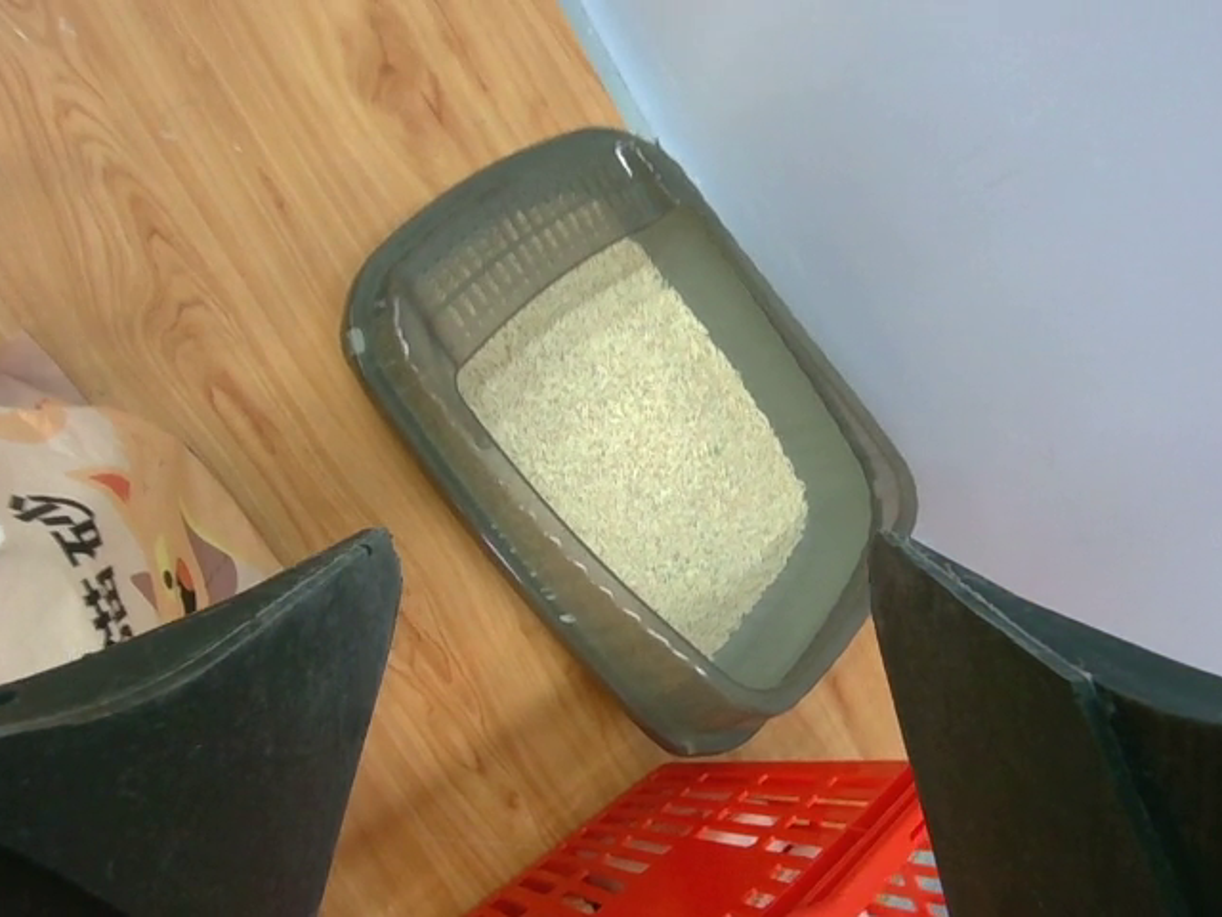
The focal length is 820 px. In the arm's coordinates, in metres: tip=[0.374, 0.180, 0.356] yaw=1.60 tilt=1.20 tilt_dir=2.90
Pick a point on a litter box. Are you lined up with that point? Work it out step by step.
Litter box: pixel (594, 190)
Spot straight below the gripper: (268, 620)
Gap right in the picture: about 0.144 m
Gap up in the picture: about 0.254 m
Picture right, in the arm's axes = (cos(yaw), sin(yaw)) = (cos(1.60), sin(1.60)) = (-0.029, 1.000)
Picture up, in the arm's axes = (-sin(yaw), cos(yaw)) = (-1.000, -0.029)
Move = gap right * picture right + gap up * picture up = 0.144 * (-0.029, 1.000) + 0.254 * (-1.000, -0.029) = (-0.258, 0.137) m
Target = tip + move = (0.374, 0.180) + (-0.258, 0.137) = (0.116, 0.317) m
Distance to move = sqrt((-0.258)^2 + 0.137^2) = 0.292 m
Lined up (within 0.02 m)? 0.292 >= 0.02, so no
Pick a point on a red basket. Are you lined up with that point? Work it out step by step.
Red basket: pixel (734, 839)
Spot straight below the gripper: (268, 620)
Gap right in the picture: about 0.189 m
Gap up in the picture: about -0.104 m
Picture right, in the arm's axes = (cos(yaw), sin(yaw)) = (cos(1.60), sin(1.60)) = (-0.029, 1.000)
Picture up, in the arm's axes = (-sin(yaw), cos(yaw)) = (-1.000, -0.029)
Move = gap right * picture right + gap up * picture up = 0.189 * (-0.029, 1.000) + (-0.104) * (-1.000, -0.029) = (0.099, 0.192) m
Target = tip + move = (0.374, 0.180) + (0.099, 0.192) = (0.473, 0.372) m
Distance to move = sqrt(0.099^2 + 0.192^2) = 0.216 m
Lined up (within 0.02 m)? 0.216 >= 0.02, so no
